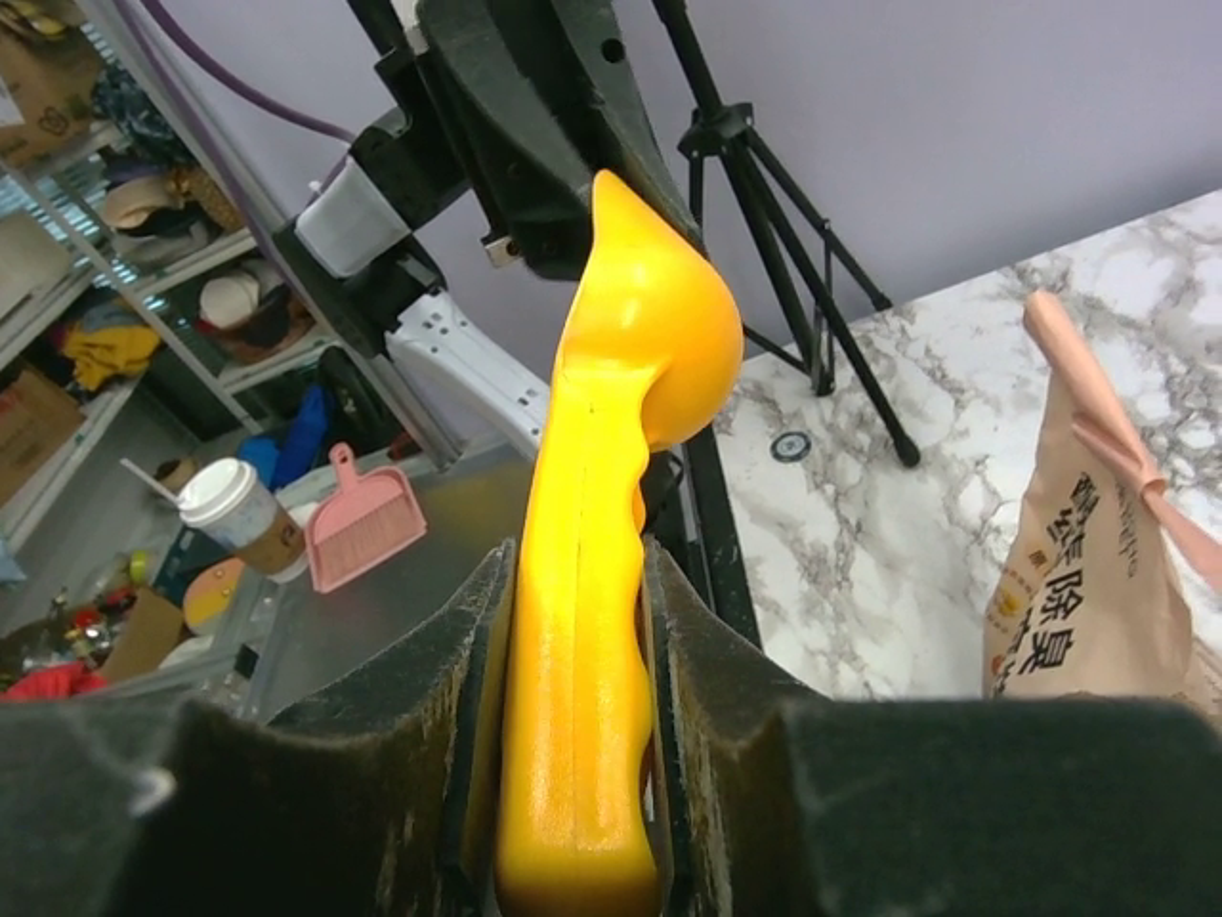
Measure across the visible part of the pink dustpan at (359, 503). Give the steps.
True size ≈ 14.3 cm
Edge pixels: (304, 537), (405, 476)
Apparent size = sqrt((405 - 304)^2 + (537 - 476)^2) = 118 px
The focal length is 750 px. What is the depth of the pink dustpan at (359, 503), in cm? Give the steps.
Depth = focal length * true size / apparent size = 750 * 14.3 / 118 = 90.9 cm
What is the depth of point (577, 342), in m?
0.17
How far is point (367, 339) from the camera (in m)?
0.61
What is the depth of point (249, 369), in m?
2.45
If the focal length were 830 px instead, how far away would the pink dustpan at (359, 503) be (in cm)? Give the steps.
Depth = focal length * true size / apparent size = 830 * 14.3 / 118 = 100.6 cm
